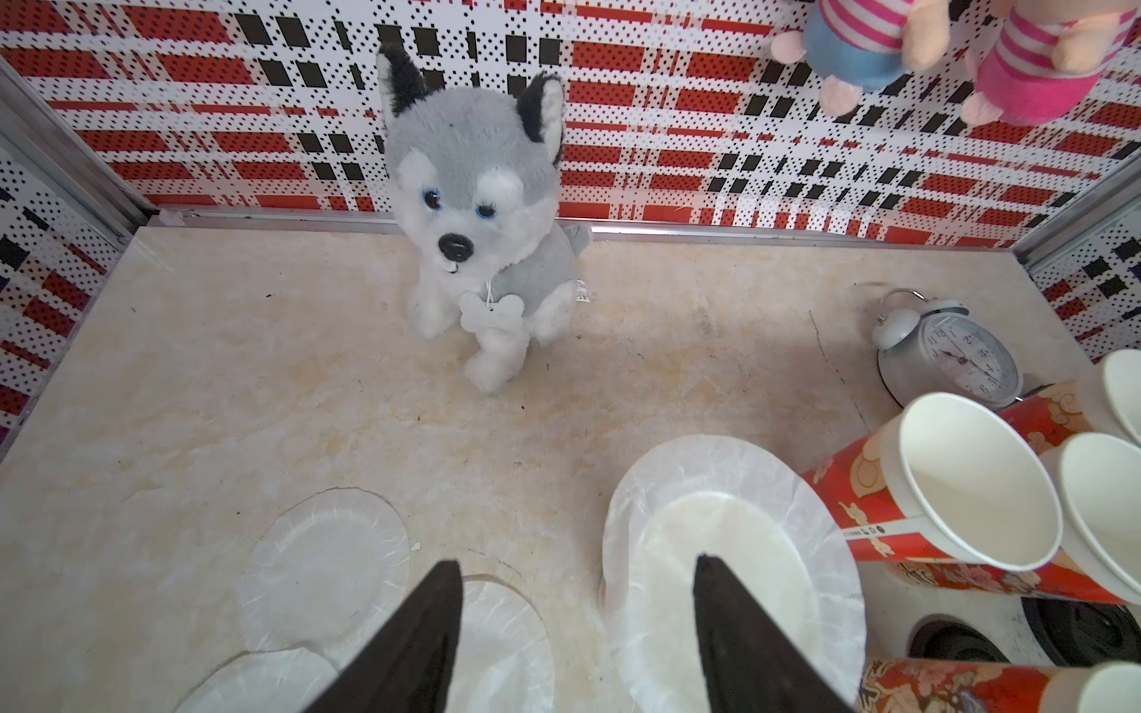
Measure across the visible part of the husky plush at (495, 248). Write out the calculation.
Physical size ~ 21.4 cm
Edge pixels: (472, 88), (514, 374)
Apparent size = sqrt((514 - 472)**2 + (374 - 88)**2) = 289 px
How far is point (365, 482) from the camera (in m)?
0.340
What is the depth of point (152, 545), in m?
0.302
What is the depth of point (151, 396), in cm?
35.3
